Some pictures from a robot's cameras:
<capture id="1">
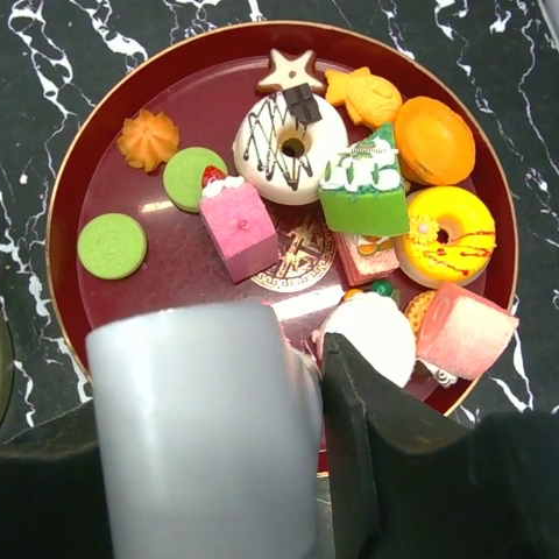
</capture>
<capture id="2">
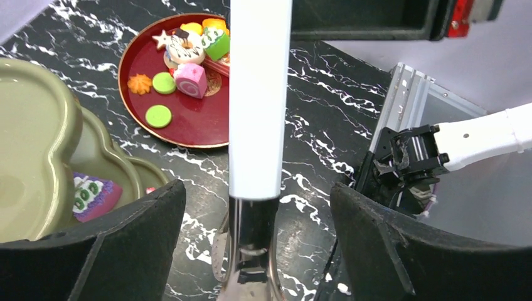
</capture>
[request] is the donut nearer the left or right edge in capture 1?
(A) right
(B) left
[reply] A
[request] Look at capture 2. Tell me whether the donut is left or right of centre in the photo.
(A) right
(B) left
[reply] B
